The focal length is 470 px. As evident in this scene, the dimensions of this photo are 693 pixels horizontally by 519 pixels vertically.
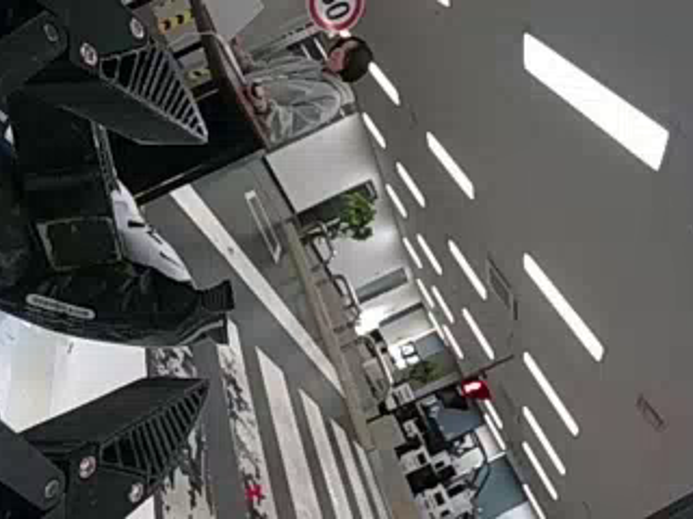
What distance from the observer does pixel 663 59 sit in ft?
7.000

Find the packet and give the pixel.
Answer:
(113, 303)

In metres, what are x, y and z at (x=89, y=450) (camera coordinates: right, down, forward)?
(-0.086, 0.064, 0.162)

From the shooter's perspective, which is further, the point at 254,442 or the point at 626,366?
the point at 626,366

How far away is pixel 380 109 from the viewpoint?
774.6cm

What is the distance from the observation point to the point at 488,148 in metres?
4.707

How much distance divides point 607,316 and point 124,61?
14.263 ft

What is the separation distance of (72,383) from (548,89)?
11.281ft

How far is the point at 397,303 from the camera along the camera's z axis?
29.166 feet

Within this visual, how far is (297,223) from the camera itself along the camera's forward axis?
27.797 feet

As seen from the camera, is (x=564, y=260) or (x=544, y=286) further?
(x=544, y=286)

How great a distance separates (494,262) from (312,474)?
360.4 centimetres

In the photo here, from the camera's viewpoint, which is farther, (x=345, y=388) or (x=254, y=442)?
(x=345, y=388)

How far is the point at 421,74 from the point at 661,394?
4260 millimetres

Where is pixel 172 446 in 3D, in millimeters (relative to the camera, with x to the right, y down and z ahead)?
(-74, 80, 203)

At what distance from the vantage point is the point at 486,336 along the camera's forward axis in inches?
310.80

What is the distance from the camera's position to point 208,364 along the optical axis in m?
2.911

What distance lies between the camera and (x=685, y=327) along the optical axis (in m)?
2.833
